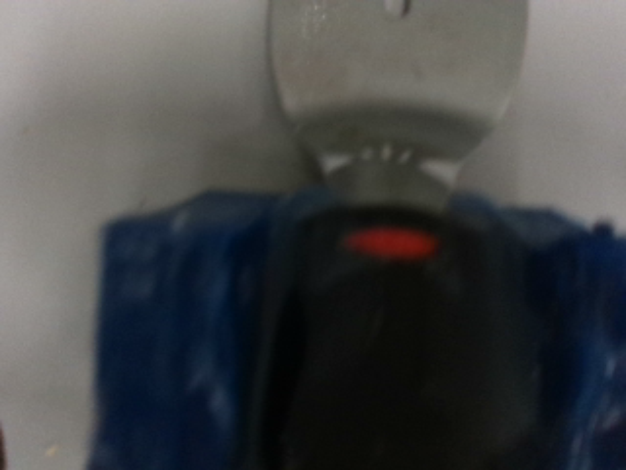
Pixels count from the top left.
Find the depth of the spot at 497,138. (Unit: millimeters)
roughly 97mm

Can you estimate how far the spot at 466,304 is from the spot at 497,138 (millimeters)?
roughly 49mm

Can you tell how far the spot at 270,22 is from the camera (millimeters)?
roughly 99mm

The spot at 505,130 or the spot at 466,304: which one is farther away from the camera?
the spot at 505,130

The spot at 335,100 vs the spot at 370,245: is the first one nearer the camera? (yes/no)
no

